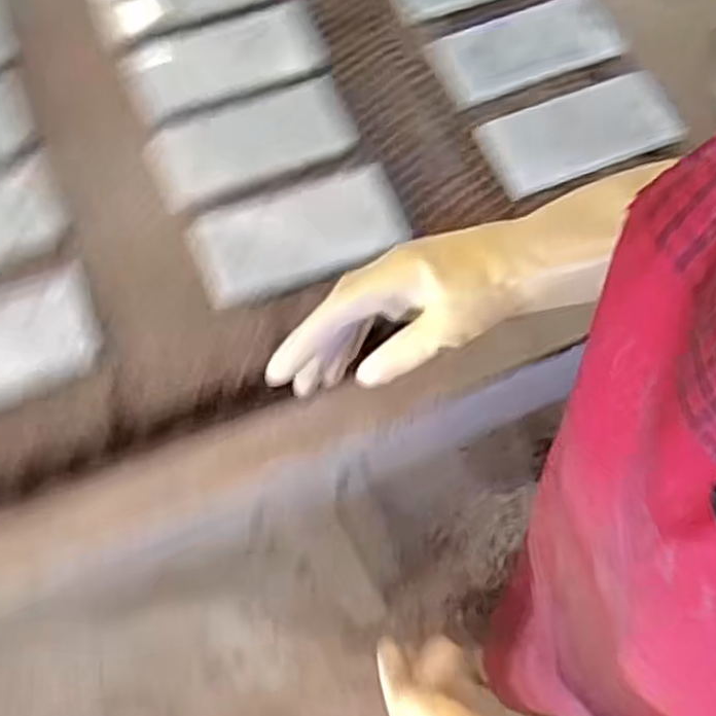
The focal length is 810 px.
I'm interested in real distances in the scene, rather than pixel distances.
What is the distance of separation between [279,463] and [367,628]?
32.55 inches

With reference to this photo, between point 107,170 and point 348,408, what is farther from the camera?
point 107,170

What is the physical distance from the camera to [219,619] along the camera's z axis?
131.2 cm

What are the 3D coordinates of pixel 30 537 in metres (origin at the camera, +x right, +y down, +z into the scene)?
(-0.229, 0.128, 0.597)

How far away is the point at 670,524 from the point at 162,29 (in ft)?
2.539

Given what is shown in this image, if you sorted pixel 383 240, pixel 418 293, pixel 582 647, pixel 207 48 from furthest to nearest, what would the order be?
pixel 207 48 > pixel 383 240 > pixel 418 293 > pixel 582 647

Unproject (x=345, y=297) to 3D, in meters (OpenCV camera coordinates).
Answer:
(-0.006, -0.035, 0.493)

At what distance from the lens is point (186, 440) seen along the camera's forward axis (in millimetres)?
627

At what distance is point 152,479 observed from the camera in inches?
24.15

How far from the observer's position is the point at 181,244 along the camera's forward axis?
71.4 centimetres

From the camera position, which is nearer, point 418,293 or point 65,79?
point 418,293

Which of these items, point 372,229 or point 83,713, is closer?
point 372,229

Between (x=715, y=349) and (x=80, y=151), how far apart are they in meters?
0.677

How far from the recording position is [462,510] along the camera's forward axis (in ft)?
4.475

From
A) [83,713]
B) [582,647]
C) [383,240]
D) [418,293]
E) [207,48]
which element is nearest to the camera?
[582,647]

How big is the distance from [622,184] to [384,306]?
0.168m

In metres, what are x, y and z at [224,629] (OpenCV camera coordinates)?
(-0.211, 0.435, 1.312)

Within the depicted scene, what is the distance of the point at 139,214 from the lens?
30.01 inches

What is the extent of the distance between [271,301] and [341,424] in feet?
0.455

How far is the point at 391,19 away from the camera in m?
0.877

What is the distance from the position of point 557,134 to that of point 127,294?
0.412m

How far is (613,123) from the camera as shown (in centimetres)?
76.2

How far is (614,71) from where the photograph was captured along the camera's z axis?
31.41 inches
